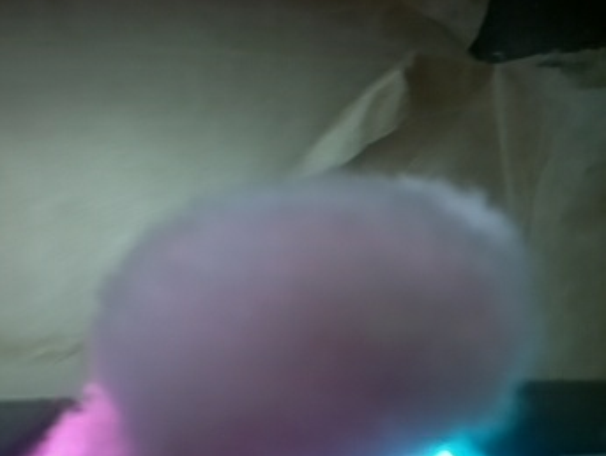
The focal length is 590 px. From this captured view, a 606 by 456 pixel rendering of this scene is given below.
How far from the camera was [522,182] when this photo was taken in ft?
0.424

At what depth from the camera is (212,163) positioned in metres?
0.119

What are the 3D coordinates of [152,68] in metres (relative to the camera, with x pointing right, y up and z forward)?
(-0.030, 0.032, 0.115)

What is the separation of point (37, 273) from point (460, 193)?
8.9 cm

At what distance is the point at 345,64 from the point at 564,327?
7.2 centimetres

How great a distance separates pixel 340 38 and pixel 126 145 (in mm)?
51

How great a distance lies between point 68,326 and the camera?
10.6 cm

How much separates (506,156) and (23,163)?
10.0cm

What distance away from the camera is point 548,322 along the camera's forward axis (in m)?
0.128

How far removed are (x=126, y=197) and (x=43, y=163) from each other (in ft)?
0.057

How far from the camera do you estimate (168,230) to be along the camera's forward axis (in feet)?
0.373

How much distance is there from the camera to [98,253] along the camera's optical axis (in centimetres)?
11.0

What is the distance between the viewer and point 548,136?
126 millimetres

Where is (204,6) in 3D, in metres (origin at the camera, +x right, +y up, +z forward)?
(-0.020, 0.045, 0.116)

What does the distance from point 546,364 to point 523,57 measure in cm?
6.5

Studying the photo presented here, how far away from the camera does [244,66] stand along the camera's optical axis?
12.1 centimetres

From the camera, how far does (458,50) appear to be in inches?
5.16

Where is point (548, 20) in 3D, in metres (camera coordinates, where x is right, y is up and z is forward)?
(0.049, 0.042, 0.121)
